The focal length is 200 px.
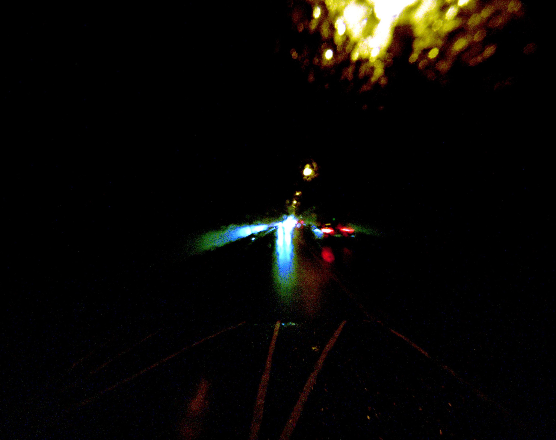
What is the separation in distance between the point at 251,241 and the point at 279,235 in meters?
7.33

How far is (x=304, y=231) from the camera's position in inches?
1039

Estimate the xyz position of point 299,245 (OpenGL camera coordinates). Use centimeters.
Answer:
(133, -150, -1257)

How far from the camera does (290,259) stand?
8.31m

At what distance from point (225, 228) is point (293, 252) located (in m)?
5.13

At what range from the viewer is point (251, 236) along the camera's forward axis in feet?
65.2

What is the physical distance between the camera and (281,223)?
1634 inches

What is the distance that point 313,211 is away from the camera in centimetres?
4951

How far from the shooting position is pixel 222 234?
12247 millimetres

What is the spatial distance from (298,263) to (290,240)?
26.5ft

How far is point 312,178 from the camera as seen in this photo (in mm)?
15172

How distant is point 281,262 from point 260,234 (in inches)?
548

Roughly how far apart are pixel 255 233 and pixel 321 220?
701 inches

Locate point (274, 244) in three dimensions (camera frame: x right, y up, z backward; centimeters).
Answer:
(-33, -152, -1333)

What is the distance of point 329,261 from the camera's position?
759 cm

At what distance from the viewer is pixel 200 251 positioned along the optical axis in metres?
8.49

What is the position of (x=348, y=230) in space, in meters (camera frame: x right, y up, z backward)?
(3.10, -0.38, -8.75)
